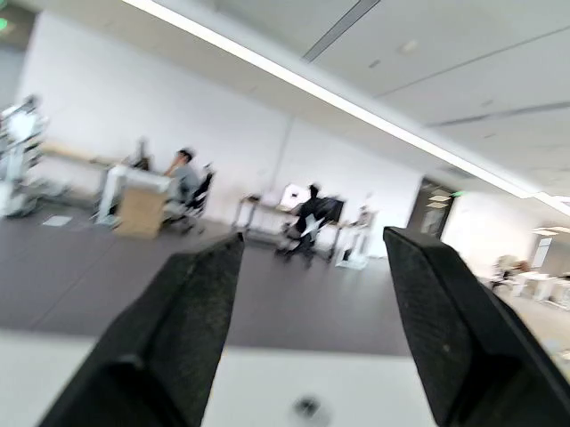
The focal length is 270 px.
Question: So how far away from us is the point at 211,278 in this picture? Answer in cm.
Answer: 7.2 cm.

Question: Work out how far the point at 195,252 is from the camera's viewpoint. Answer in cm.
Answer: 7.0 cm.

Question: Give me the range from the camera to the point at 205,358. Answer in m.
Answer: 0.069 m.

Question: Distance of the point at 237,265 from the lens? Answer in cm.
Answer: 9.2 cm.

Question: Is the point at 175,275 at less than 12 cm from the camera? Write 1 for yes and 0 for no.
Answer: 1

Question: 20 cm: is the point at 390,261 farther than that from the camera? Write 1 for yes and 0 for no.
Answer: 0

